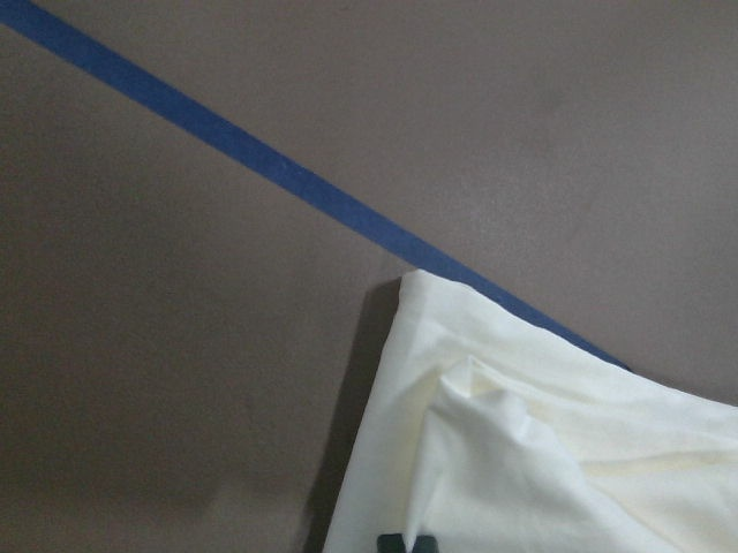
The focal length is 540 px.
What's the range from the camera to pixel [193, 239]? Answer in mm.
164 millimeters

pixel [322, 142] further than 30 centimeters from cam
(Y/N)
N

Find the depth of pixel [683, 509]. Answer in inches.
9 inches

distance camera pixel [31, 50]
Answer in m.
0.15 meters

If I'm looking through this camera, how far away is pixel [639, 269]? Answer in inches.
9 inches

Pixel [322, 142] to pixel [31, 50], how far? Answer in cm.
9 centimeters

